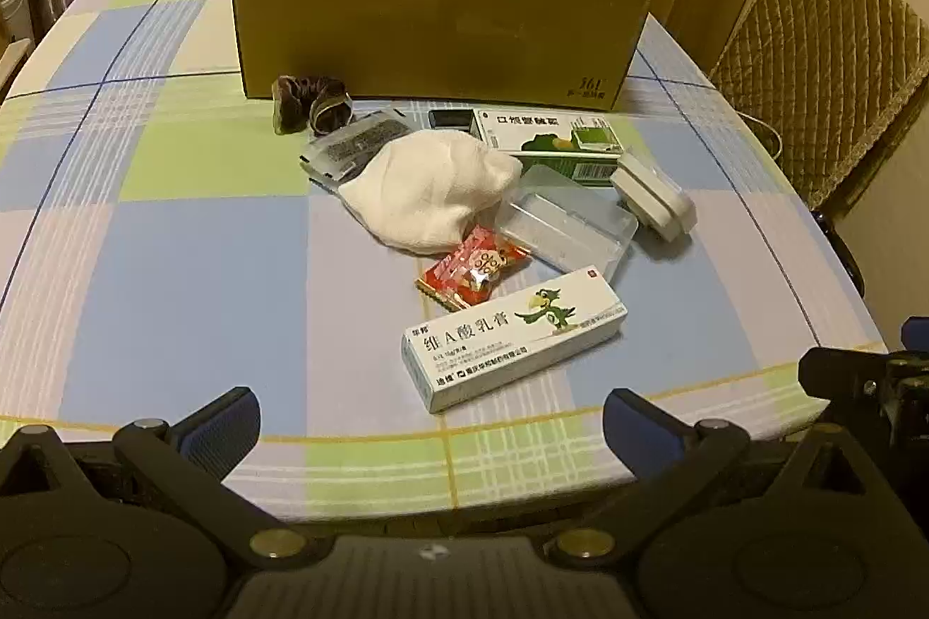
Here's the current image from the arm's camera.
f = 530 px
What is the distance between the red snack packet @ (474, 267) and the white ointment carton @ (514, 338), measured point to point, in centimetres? 5.9
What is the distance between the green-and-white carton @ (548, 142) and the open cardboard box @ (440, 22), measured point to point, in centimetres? 12.7
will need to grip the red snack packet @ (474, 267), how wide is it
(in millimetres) 34
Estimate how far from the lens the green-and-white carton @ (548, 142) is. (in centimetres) 37.8
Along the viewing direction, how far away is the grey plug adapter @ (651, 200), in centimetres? 33.0
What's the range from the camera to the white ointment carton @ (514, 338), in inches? 10.8
